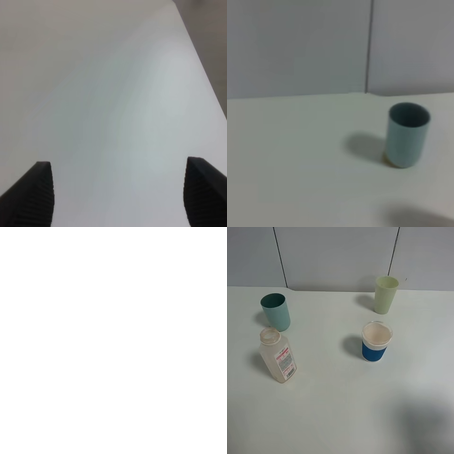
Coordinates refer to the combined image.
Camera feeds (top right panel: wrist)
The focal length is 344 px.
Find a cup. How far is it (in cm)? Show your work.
Location: (407, 134)
Edge pixels: (403, 168), (411, 102)
Size in the image = √((411 − 403)² + (168 − 102)²) = 66 px
True size ≈ 11.1 cm
Depth = focal length × true size ÷ size in the image = 344 × 11.1 ÷ 66 = 57.9 cm
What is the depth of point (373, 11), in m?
0.67
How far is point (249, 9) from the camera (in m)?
0.65
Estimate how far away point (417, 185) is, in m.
0.57
